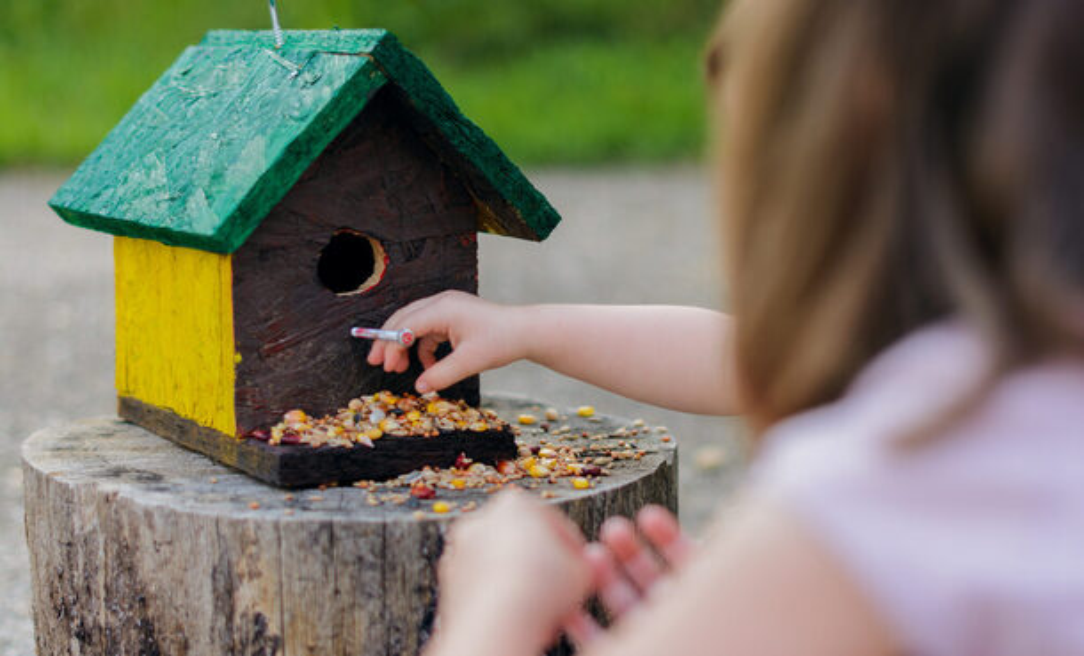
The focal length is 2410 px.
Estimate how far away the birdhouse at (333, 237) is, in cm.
128.3
